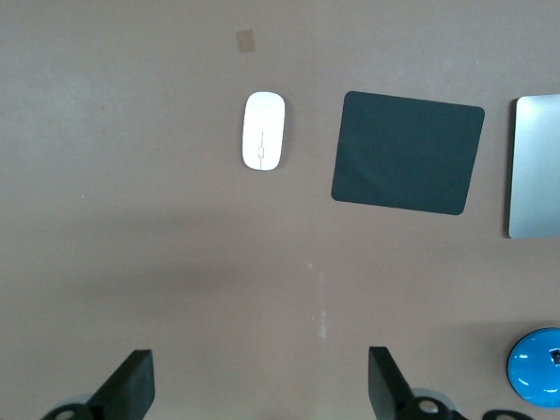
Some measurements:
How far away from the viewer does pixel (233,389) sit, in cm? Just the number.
63.3

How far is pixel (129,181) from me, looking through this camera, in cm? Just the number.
57.0

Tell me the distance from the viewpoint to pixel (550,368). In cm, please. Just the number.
59.0

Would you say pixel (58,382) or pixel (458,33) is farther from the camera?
pixel (58,382)

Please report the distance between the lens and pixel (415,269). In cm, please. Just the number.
58.0

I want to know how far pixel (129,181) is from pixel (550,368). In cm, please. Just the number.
75.2

